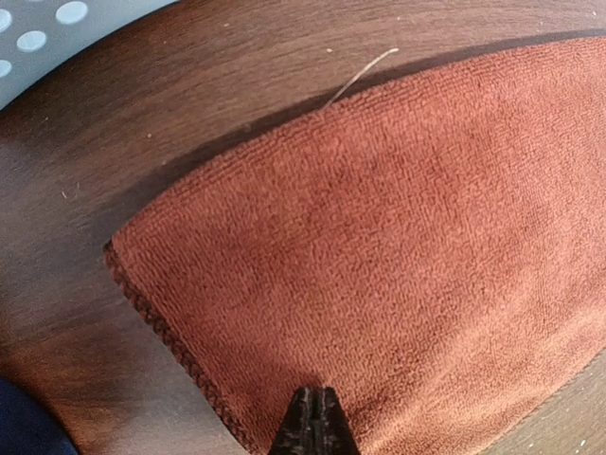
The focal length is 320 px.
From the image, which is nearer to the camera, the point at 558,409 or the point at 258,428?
the point at 258,428

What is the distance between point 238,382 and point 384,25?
120mm

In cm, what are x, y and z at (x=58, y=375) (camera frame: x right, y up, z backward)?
(-10.1, -5.5, -9.2)

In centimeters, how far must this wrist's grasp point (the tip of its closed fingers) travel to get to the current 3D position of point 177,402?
4.9

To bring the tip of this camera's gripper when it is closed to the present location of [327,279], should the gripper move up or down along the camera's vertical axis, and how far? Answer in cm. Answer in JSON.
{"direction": "up", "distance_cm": 4.1}

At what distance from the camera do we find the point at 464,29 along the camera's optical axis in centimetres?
8.6

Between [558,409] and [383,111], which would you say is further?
[558,409]

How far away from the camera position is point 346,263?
0.287 feet

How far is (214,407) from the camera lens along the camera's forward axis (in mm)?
88

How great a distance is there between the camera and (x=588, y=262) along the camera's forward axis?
0.317 feet

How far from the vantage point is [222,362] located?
0.086 metres

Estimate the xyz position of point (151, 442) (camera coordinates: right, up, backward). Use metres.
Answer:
(-0.063, -0.082, -0.098)

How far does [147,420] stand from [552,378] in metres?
0.168

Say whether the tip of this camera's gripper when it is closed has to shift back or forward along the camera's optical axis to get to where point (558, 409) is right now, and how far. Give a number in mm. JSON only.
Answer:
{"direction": "forward", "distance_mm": 22}

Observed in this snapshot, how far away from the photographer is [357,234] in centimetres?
8.7

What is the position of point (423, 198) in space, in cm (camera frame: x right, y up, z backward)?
(3.2, 1.1, -8.7)

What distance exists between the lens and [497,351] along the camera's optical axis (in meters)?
0.097

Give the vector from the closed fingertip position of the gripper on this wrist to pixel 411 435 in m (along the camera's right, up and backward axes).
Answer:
(0.036, -0.019, -0.004)

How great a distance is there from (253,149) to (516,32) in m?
0.109

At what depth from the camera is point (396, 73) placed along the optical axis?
8.7cm

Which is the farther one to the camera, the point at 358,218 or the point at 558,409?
the point at 558,409

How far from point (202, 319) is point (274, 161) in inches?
1.88

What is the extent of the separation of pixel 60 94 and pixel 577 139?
0.622 feet

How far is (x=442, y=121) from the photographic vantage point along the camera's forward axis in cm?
8.3

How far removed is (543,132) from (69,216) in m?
0.165
